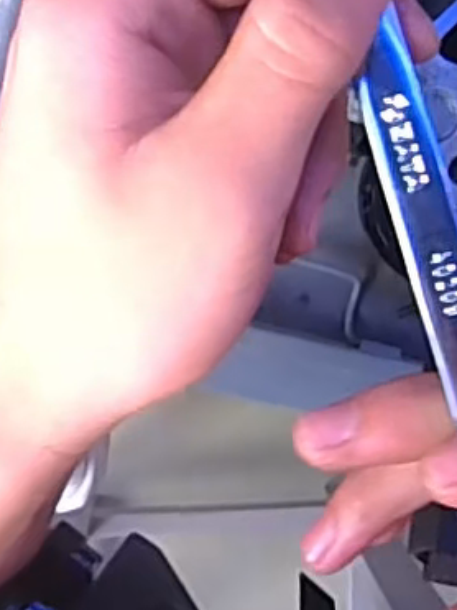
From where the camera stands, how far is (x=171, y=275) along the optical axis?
16.2 centimetres

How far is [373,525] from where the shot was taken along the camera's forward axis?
22.0cm

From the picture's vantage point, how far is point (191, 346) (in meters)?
0.174

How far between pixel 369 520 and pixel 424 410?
1.97 inches

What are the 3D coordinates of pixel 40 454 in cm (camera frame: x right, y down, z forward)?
(-3.6, 2.8, 19.2)

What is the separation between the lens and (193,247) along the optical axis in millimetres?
160

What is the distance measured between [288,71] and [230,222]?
0.089 feet

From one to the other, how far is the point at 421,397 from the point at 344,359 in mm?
599

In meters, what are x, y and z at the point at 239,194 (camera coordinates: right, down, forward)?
(0.002, -0.019, 0.157)

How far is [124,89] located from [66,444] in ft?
0.237

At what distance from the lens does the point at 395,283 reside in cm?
78.5

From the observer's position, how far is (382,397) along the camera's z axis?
18.4 cm

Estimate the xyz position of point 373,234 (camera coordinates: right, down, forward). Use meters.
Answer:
(0.116, -0.057, 0.742)

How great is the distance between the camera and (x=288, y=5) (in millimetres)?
151

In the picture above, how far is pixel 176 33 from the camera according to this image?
16.7 centimetres

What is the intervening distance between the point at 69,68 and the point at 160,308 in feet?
0.145

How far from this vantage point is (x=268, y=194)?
6.26 inches

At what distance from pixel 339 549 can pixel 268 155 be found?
0.105 metres
